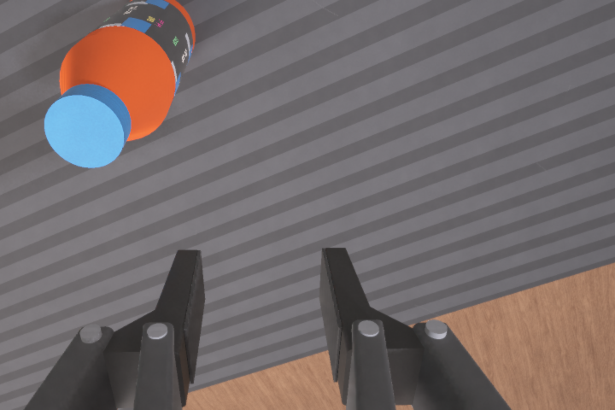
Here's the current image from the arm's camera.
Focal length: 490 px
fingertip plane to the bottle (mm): 81
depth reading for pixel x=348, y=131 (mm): 360
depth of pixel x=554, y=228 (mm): 407
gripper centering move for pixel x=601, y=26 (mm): 227 right, 35 up
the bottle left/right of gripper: left
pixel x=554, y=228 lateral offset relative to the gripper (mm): 249 right
